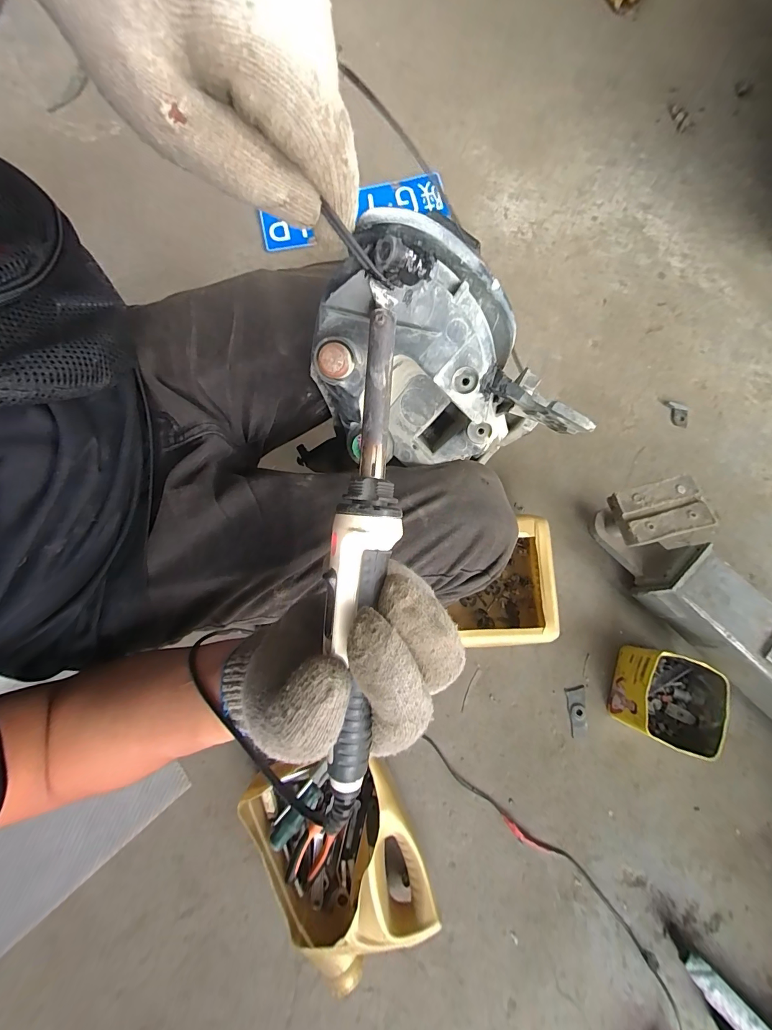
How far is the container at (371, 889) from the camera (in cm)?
57.4
